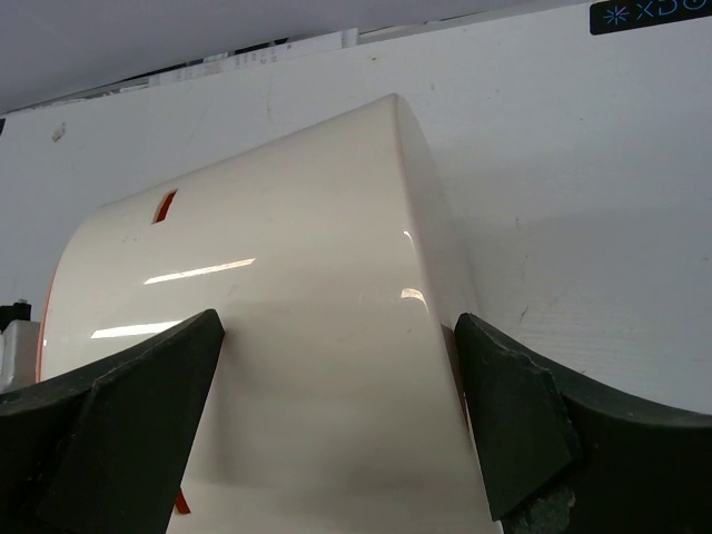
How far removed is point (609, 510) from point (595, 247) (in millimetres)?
323

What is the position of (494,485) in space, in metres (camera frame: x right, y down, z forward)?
(0.035, 0.054, 0.111)

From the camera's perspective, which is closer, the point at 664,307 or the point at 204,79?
the point at 664,307

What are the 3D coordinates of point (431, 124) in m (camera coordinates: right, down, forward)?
(0.073, -0.146, 0.424)

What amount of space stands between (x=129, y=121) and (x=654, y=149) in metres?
0.621

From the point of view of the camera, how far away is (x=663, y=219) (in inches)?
13.04

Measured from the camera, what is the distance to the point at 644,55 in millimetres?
365

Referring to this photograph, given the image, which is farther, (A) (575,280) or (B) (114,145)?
(B) (114,145)

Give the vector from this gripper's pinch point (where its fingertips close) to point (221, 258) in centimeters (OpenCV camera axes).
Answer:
(-4.1, -2.2, 0.5)

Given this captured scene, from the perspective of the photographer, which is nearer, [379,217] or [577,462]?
[577,462]

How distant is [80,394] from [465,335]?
0.342 ft

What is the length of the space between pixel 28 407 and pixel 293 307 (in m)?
0.079

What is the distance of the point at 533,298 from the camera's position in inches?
13.92

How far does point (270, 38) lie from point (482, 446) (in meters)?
0.556

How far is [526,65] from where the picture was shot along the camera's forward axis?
0.401 m

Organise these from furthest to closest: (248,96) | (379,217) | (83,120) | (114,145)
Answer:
1. (83,120)
2. (114,145)
3. (248,96)
4. (379,217)

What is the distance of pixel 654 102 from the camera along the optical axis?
1.159ft

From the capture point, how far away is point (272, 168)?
0.171 m

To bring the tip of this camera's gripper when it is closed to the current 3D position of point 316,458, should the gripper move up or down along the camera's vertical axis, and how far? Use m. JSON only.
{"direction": "down", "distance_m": 0.042}

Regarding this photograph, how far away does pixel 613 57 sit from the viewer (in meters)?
0.374

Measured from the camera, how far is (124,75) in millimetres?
635

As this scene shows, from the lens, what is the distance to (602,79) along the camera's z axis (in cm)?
37.3

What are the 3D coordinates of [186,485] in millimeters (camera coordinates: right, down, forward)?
(-62, 77, 157)

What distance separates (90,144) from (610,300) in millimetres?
679

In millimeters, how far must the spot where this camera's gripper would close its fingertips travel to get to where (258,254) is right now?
36

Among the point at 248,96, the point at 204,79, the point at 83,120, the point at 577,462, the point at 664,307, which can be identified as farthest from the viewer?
the point at 83,120

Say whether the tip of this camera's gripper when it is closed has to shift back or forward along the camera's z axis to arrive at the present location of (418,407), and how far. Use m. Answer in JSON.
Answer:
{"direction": "back", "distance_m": 0.023}
